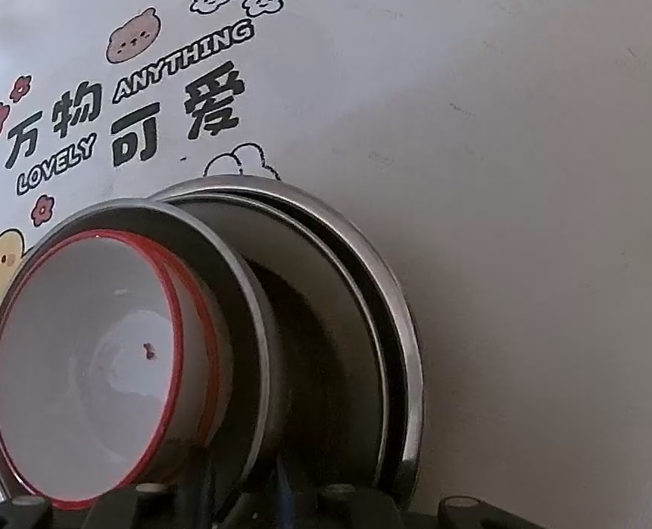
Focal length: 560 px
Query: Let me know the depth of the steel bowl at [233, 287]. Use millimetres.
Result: about 149 millimetres
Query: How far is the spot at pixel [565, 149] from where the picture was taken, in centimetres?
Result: about 19.4 centimetres
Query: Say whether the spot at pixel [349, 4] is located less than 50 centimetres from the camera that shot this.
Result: yes
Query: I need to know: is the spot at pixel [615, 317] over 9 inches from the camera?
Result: no
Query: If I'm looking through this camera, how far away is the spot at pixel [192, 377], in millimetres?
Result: about 136 millimetres
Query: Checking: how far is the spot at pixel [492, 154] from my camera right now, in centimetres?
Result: about 20.4 centimetres
